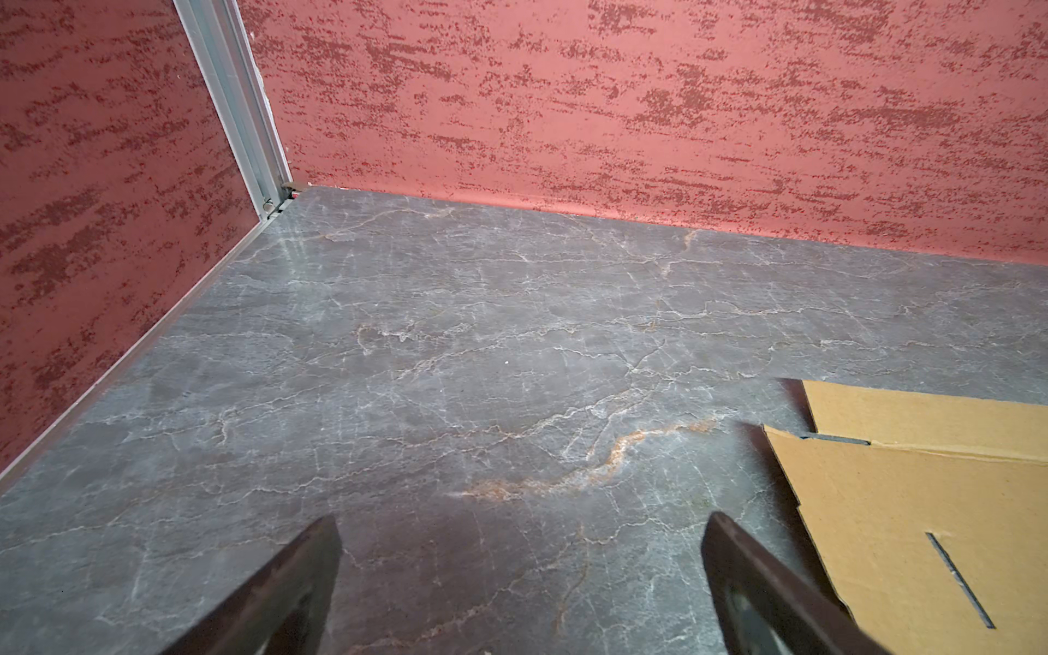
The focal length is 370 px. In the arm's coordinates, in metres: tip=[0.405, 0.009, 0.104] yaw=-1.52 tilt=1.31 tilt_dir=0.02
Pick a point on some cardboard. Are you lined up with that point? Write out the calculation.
Cardboard: pixel (947, 474)
Going straight down, the gripper lands at: (497, 630)
Gap right in the picture ≈ 0.281 m
Gap up in the picture ≈ 0.074 m
Picture right, in the arm's axes = (cos(yaw), sin(yaw)) = (cos(-1.52), sin(-1.52)) = (0.051, -0.999)
Picture up, in the arm's axes = (-sin(yaw), cos(yaw)) = (0.999, 0.051)
Move = gap right · picture right + gap up · picture up = 0.281 · (0.051, -0.999) + 0.074 · (0.999, 0.051) = (0.088, -0.277) m
New position = tip + move = (0.405, 0.009) + (0.088, -0.277) = (0.493, -0.268) m
Distance to move = √(0.088² + (-0.277)²) = 0.291 m
Lined up (within 0.02 m)? 0.291 ≥ 0.02, so no
